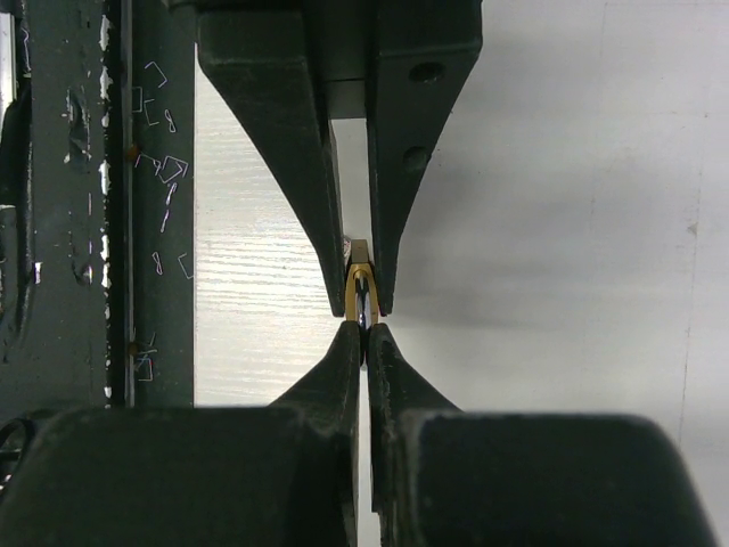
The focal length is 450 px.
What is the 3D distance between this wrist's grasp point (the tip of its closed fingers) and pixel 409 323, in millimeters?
69

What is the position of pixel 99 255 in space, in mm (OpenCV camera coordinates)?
(-136, -12, 223)

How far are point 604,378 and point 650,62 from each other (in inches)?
5.79

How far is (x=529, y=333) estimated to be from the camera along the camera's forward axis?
0.212 meters

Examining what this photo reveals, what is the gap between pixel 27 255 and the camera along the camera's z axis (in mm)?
226

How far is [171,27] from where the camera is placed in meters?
0.228

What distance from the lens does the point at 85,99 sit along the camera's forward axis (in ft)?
0.718

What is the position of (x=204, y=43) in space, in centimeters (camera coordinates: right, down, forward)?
(-3.2, -4.5, 8.5)

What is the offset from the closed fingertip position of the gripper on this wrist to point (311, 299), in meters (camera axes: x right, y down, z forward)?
(-0.027, -0.009, 0.069)

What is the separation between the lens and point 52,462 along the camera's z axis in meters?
0.032

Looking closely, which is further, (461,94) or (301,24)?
(461,94)

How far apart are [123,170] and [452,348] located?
191 millimetres

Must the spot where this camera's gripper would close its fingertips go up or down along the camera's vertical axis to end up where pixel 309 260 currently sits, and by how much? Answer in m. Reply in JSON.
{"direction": "up", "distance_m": 0.027}

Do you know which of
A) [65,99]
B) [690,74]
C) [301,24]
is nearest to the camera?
[301,24]

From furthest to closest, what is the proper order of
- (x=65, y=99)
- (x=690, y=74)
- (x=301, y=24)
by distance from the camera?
(x=65, y=99) → (x=690, y=74) → (x=301, y=24)

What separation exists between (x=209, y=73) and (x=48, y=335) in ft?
0.676

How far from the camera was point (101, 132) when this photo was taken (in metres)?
0.219

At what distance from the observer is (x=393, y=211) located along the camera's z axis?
5.50 inches

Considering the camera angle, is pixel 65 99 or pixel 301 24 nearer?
pixel 301 24

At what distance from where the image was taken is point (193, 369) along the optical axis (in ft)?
0.743

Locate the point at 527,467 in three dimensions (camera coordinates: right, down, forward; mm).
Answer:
(11, 14, 32)

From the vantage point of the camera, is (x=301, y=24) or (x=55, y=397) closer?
(x=301, y=24)

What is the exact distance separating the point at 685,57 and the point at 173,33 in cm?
24.7

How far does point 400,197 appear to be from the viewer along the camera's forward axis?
5.34 inches

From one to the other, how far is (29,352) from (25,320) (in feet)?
0.055

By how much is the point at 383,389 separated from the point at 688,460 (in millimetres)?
203

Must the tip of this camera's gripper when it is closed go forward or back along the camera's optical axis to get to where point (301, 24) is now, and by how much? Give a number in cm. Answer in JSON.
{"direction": "back", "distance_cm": 6.4}
